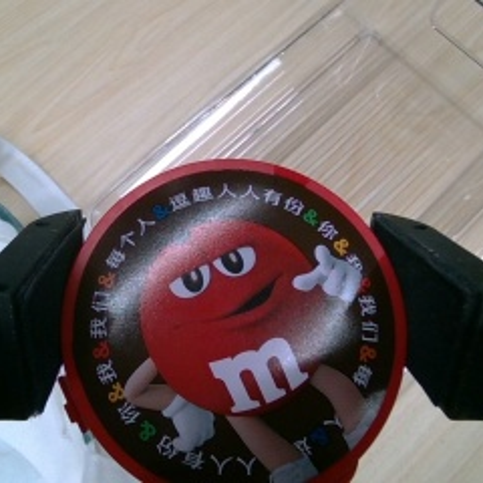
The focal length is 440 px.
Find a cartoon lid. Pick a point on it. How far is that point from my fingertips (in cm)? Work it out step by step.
Where the fingertips would meet: pixel (236, 249), depth ≈ 11.2 cm
Cartoon lid: pixel (234, 312), depth ≈ 7.1 cm
Ahead = object depth - fingertip depth = 7.1 - 11.2 = -4.1 cm
Right of the fingertips ≈ -0.4 cm
Down from the fingertips ≈ 1.0 cm
Straight-line distance = √(ahead² + right² + down²) = √((-4.1)² + (-0.4)² + 1.0²) = 4.2 cm
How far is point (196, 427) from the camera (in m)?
0.068
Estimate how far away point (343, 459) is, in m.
0.068
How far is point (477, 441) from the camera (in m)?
0.264
